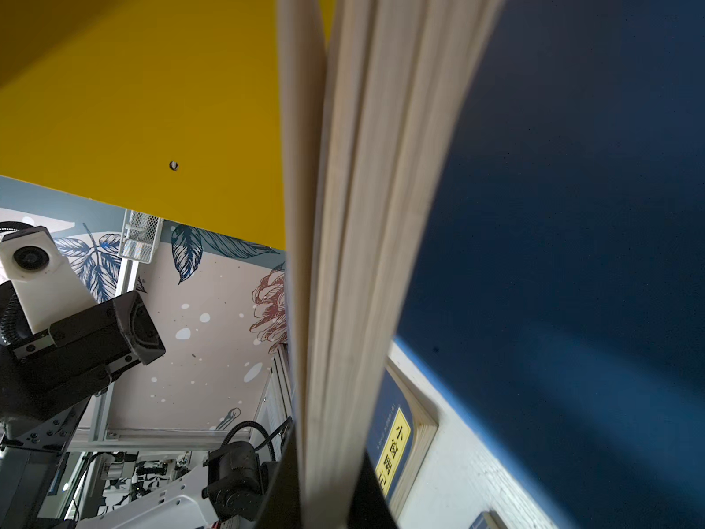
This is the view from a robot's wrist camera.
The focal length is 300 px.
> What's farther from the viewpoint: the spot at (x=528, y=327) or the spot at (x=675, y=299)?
spot at (x=528, y=327)
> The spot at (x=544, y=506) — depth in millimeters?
87
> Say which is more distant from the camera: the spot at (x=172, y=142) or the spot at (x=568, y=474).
spot at (x=172, y=142)
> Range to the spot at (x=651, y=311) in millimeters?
78
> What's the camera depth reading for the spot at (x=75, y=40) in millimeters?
155
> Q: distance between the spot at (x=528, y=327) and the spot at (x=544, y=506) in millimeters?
45
